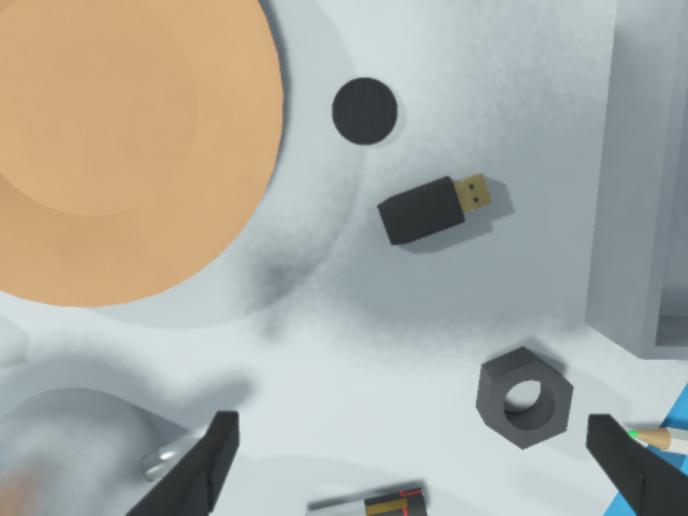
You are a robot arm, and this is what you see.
Query: What's the range from the camera to the plug at (432, 208) in millimeters? Tell me briefly.
Result: The plug at (432, 208) sits 218 mm from the camera.
Query: What's the range from the camera to the coin at (364, 111) in millimeters? Tell me briefly.
Result: The coin at (364, 111) sits 217 mm from the camera.
Query: What's the range from the camera to the plate at (83, 139) in millimeters? Tell me briefly.
Result: The plate at (83, 139) sits 215 mm from the camera.
Query: What's the range from the camera to the nut at (535, 416) in millimeters? Tell me briefly.
Result: The nut at (535, 416) sits 231 mm from the camera.
Query: What's the range from the camera to the spot at (447, 384) in millimeters? Tell me briefly.
Result: The spot at (447, 384) sits 238 mm from the camera.
